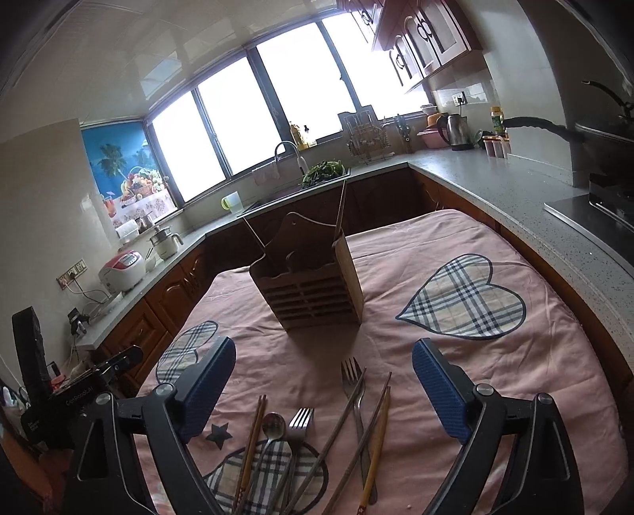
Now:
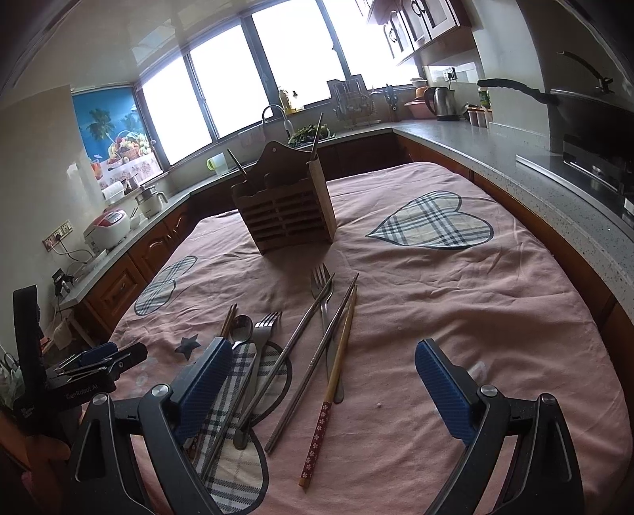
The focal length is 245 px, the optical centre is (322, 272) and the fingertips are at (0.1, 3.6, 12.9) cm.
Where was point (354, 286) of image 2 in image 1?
[387, 387]
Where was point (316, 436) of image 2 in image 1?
out of view
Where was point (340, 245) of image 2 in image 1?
[370, 329]
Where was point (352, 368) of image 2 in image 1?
[385, 473]
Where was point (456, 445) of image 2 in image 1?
out of view
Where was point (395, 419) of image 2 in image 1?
[421, 511]
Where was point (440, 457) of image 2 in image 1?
out of view
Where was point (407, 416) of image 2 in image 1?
out of view
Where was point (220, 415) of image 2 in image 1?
[260, 507]
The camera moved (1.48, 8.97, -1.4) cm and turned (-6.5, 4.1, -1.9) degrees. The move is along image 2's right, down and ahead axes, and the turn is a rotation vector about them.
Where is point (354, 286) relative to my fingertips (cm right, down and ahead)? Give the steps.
Match in image 1: (387, 387)
Lens distortion: too large to triangulate
Depth ≈ 29.3 cm
Right of the camera = (x - centre x) × depth / focal length = (354 - 322) × 29.3 / 245 = 3.8 cm
Down from the camera = (y - centre y) × depth / focal length = (286 - 272) × 29.3 / 245 = 1.7 cm
From the fingertips = (right, down, depth) - fingertips = (3.8, 1.7, 29.3) - (0.1, 3.6, 12.9) = (3.7, -1.9, 16.4) cm
Would closing now pinch that exact spot? no
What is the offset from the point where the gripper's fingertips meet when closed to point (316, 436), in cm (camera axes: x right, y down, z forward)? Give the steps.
Match in image 1: out of view, so can't triangulate
Depth ≈ 16.0 cm
Right of the camera ≈ -0.4 cm
Down from the camera ≈ 12.9 cm
From the fingertips = (right, down, depth) - fingertips = (-0.4, 12.9, 16.0) - (0.1, 3.6, 12.9) = (-0.5, 9.3, 3.1) cm
Would closing now pinch that exact spot? no
